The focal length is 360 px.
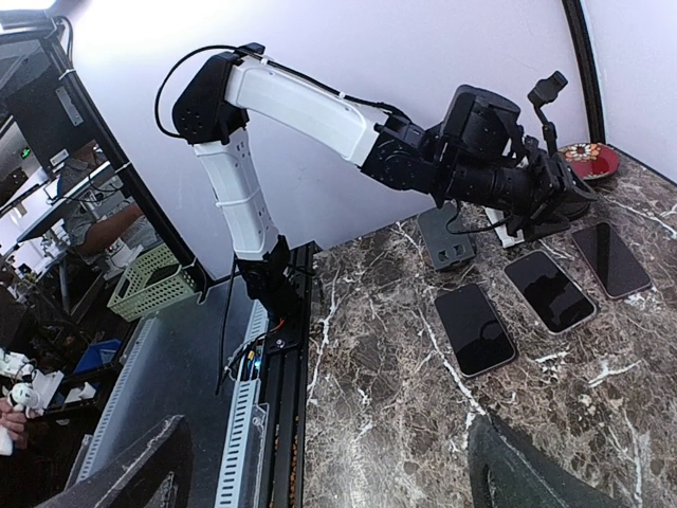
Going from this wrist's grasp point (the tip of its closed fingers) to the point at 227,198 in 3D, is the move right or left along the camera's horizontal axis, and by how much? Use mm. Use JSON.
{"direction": "left", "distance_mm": 142}

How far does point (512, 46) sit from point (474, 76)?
0.110 metres

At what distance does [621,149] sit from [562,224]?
0.416m

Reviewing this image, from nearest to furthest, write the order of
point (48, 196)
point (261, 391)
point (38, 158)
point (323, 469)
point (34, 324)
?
point (323, 469) → point (261, 391) → point (38, 158) → point (34, 324) → point (48, 196)

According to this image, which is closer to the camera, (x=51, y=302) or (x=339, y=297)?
(x=339, y=297)

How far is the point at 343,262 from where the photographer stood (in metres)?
0.700

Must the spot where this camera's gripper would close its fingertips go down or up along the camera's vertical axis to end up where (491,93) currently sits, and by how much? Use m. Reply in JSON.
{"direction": "up", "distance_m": 0.219}

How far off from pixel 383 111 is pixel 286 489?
45.1cm

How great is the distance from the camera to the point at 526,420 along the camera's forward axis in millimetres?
314

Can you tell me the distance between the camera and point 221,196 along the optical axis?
1.618 ft

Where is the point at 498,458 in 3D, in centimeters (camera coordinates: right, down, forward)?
(4.3, 5.2, 7.5)

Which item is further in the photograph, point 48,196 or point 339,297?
point 48,196

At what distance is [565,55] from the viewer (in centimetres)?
57.7

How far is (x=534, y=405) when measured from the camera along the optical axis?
321 mm

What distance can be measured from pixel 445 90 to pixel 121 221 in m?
1.141

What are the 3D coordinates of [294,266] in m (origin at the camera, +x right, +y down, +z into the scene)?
(-0.067, 0.022, 0.717)

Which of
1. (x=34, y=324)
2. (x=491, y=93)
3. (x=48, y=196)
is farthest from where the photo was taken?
(x=48, y=196)

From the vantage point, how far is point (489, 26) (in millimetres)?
560

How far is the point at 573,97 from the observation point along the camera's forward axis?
62.6 centimetres

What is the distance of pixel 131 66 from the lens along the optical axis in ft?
1.926

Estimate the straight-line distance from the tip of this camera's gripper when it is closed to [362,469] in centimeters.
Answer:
32.4

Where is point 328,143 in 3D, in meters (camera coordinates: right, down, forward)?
(0.000, -0.122, 0.385)

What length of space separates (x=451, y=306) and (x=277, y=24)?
22.14 inches

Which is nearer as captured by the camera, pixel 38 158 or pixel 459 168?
pixel 459 168

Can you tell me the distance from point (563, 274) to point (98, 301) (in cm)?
393.0

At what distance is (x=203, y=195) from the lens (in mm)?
750

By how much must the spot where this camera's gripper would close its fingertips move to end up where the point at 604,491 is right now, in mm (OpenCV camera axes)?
(250, 163, 120)
